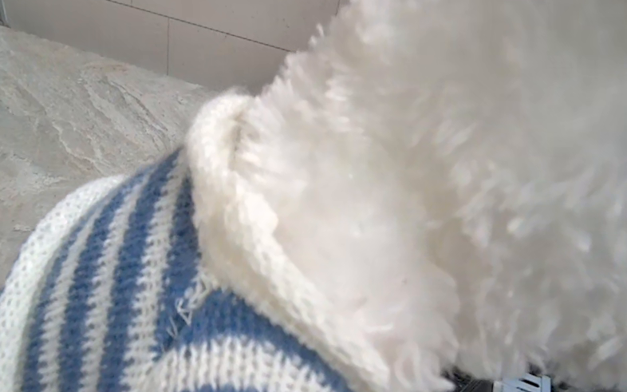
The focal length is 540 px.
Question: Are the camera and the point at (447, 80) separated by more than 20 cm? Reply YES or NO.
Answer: NO

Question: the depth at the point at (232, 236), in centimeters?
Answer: 8.7 cm

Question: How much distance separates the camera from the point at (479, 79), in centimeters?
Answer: 9.8 cm

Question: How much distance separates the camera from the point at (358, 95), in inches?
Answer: 4.0 in

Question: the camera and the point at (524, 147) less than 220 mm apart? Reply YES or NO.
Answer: YES

